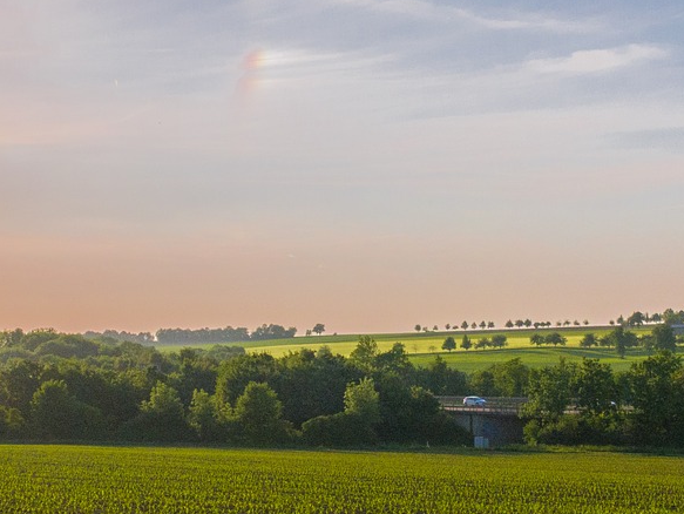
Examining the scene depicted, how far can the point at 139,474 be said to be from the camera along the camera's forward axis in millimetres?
57074

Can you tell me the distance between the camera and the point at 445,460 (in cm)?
7508

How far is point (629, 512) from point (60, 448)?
5994cm

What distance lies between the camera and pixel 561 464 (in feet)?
237

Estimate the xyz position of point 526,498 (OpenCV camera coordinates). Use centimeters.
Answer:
(893, 1176, 4353)

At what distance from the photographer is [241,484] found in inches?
2014

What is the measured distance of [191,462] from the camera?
2668 inches

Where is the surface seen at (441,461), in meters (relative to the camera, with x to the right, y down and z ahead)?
(8.09, 16.53, 73.15)

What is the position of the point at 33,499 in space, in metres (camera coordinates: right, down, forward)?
(-13.00, 10.58, 42.44)

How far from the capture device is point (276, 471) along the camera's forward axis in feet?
199

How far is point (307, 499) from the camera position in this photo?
141 ft

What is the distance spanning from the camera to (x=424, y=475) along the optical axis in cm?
5720

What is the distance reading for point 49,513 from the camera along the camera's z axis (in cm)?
3729
